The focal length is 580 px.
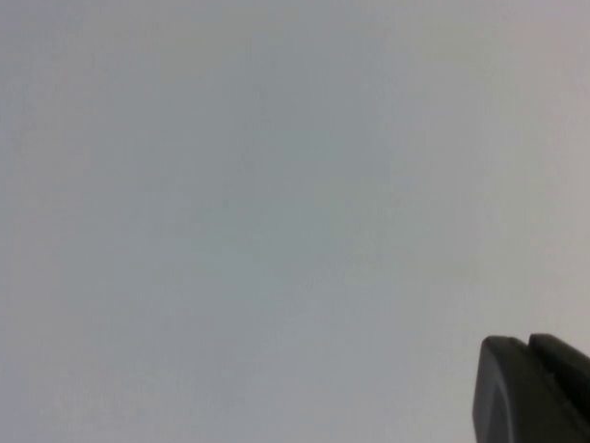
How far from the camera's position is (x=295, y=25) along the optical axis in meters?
0.388

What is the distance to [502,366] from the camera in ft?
0.322

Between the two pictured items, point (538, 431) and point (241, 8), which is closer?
point (538, 431)

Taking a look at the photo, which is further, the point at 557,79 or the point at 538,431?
the point at 557,79

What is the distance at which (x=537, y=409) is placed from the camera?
83mm

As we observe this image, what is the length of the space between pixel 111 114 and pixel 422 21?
0.215m

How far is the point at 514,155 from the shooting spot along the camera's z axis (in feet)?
1.323

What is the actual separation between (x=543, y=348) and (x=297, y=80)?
315 millimetres

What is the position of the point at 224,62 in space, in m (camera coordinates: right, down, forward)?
(-0.047, -0.106, 0.392)

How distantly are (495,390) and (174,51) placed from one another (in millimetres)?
342

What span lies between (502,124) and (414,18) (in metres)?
0.093

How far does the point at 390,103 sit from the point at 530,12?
0.347ft

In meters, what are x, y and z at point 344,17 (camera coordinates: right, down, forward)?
(0.032, -0.133, 0.387)

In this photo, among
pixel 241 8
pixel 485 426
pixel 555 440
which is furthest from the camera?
pixel 241 8

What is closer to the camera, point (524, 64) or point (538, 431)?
point (538, 431)

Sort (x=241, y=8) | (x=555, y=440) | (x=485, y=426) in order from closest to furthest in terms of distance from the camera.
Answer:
(x=555, y=440) → (x=485, y=426) → (x=241, y=8)

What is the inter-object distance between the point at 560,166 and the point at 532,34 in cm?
9.0

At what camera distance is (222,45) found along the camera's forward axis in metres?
0.390

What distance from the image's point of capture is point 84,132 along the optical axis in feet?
1.316

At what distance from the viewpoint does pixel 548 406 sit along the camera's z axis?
3.29 inches

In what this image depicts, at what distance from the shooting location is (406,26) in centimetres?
38.8

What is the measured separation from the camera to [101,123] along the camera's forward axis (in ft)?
1.314

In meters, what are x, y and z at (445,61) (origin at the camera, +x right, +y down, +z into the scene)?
(0.100, -0.106, 0.392)
